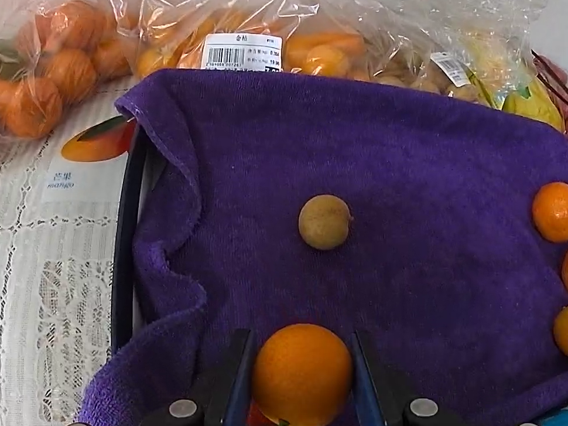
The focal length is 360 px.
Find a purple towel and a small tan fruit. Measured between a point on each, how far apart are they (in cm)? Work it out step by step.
Purple towel: pixel (445, 268), depth ≈ 19.2 cm
Small tan fruit: pixel (325, 218), depth ≈ 16.7 cm
Gap in the image plane ≈ 7.4 cm
Depth gap = 19.2 - 16.7 = 2.5 cm
Total distance = √(gap in the image plane² + depth gap²) = √(7.4² + 2.5²) = 7.8 cm
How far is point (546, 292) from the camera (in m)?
0.200
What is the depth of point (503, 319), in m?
0.183
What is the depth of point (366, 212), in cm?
19.9
